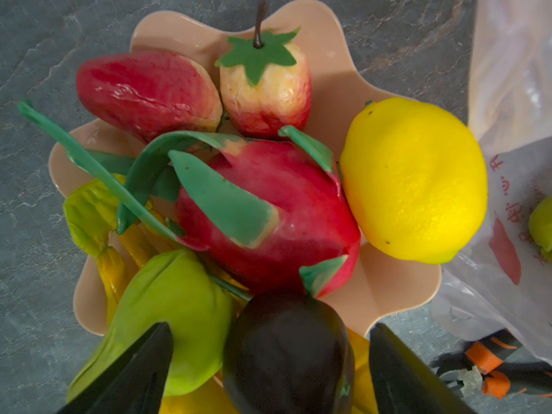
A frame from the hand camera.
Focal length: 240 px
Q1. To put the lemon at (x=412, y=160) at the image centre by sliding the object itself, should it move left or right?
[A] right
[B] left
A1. [B]

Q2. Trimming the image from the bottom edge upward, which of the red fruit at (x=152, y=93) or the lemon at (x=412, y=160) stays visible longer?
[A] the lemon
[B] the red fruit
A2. [B]

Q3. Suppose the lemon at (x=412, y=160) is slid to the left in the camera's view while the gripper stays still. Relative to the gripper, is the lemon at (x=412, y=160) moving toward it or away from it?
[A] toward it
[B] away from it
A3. [A]

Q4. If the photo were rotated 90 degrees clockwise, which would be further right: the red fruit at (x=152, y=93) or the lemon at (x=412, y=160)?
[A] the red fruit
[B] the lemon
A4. [A]

